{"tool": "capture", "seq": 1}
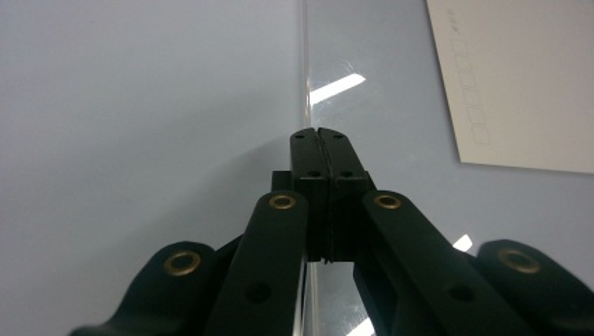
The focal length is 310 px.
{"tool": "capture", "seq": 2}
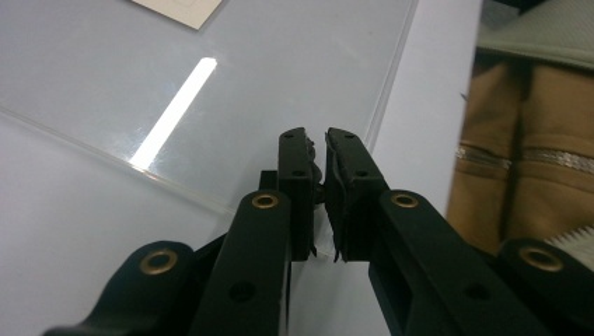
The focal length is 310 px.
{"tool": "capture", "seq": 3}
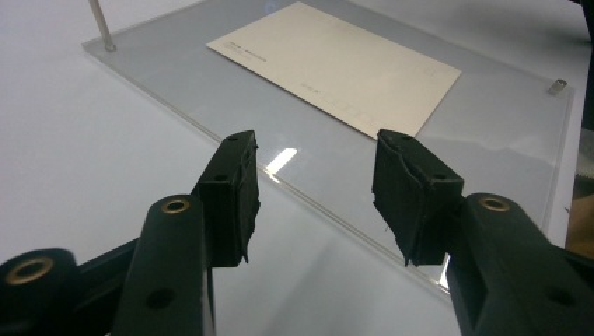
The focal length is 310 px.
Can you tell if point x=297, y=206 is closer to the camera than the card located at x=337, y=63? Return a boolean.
true
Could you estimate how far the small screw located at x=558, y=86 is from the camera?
Approximately 271 millimetres.
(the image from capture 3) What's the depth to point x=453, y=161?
Around 202 millimetres.
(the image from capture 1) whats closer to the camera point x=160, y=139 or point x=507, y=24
The nearer one is point x=160, y=139.
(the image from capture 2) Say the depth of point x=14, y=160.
Roughly 101 millimetres from the viewpoint.
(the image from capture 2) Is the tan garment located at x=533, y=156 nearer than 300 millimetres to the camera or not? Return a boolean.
true
